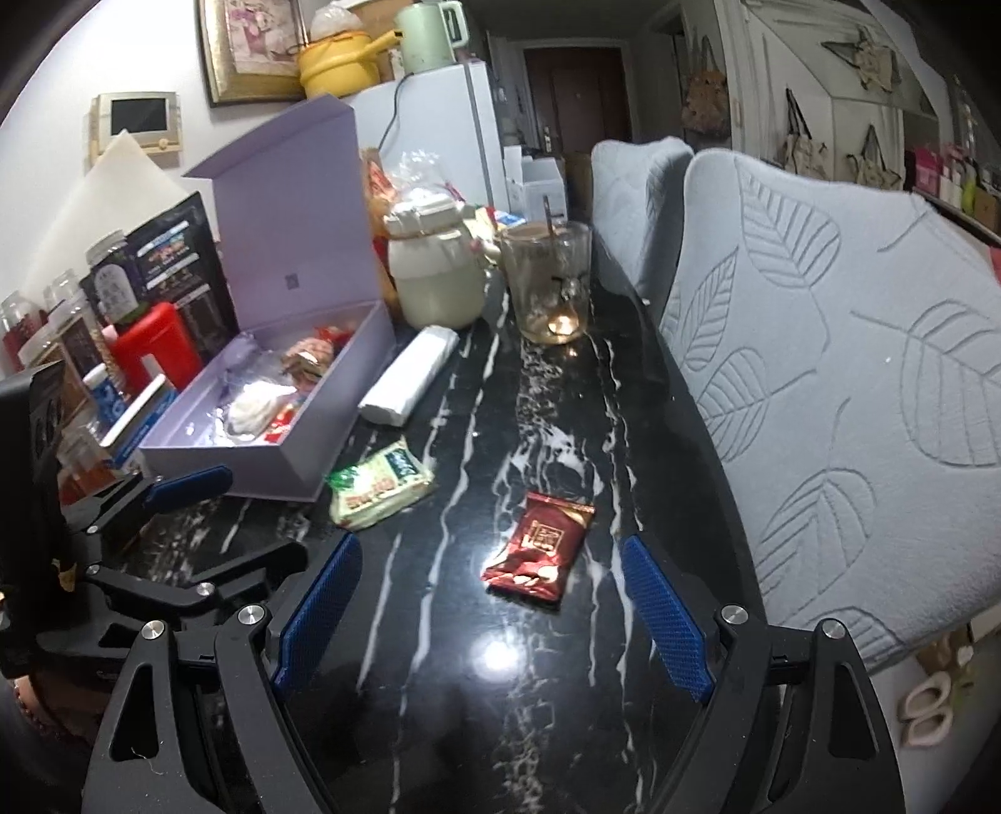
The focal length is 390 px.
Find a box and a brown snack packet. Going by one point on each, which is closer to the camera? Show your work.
Box: pixel (326, 407), depth ~ 27.6 cm
Brown snack packet: pixel (542, 548), depth ~ 19.6 cm
Depths: 19.6 < 27.6
Closer: brown snack packet
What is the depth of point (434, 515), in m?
0.237
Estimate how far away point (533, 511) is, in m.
0.216
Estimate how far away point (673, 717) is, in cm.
12.5
